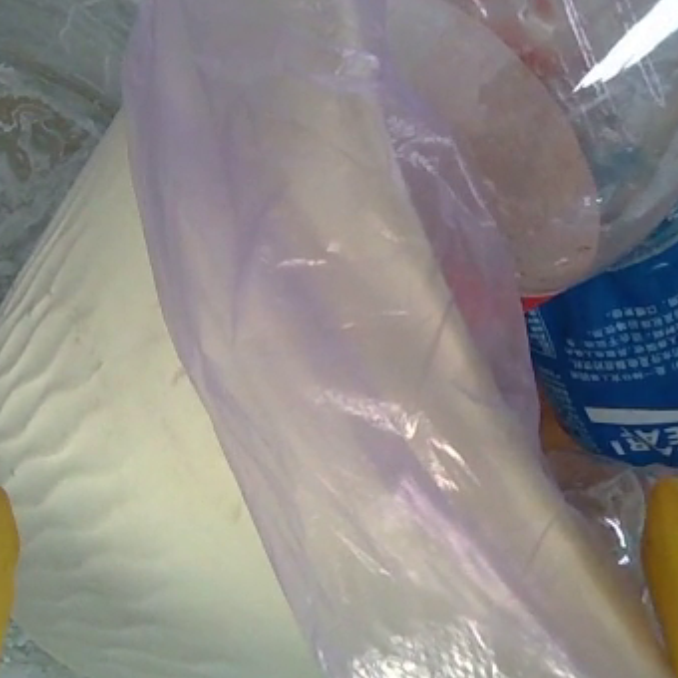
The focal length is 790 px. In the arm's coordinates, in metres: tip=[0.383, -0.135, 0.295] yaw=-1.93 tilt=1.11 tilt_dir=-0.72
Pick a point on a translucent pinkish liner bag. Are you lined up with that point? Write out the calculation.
Translucent pinkish liner bag: at (306, 254)
Spot straight below the gripper: (325, 526)
Offset right in the image: about -0.014 m
Offset up in the image: about 0.026 m
Image right, in the arm's axes = (cos(yaw), sin(yaw)) = (cos(-1.93), sin(-1.93)) = (-0.352, -0.936)
Image up, in the arm's axes = (-sin(yaw), cos(yaw)) = (0.936, -0.352)
Move = offset right * image right + offset up * image up = -0.014 * (-0.352, -0.936) + 0.026 * (0.936, -0.352) = (0.029, 0.004) m
Target = tip + move = (0.383, -0.135) + (0.029, 0.004) = (0.412, -0.131) m
Distance to move = sqrt(0.029^2 + 0.004^2) = 0.029 m
Lined up (within 0.02 m)? 0.029 >= 0.02, so no
